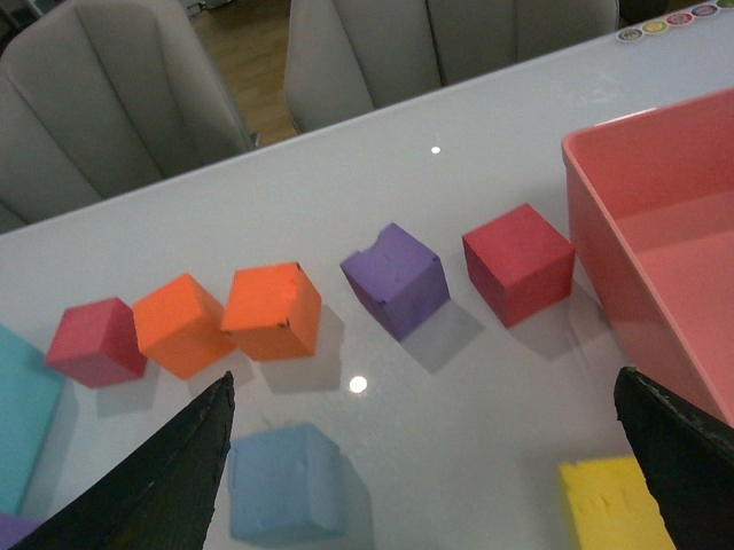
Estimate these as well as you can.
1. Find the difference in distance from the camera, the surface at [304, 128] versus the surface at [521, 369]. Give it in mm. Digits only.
318
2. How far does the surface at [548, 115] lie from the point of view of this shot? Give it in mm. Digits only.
506
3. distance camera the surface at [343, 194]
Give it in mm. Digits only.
524
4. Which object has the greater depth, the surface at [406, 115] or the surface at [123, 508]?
surface at [406, 115]
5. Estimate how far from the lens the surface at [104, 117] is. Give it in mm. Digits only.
809
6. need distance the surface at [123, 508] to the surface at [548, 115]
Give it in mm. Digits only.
546
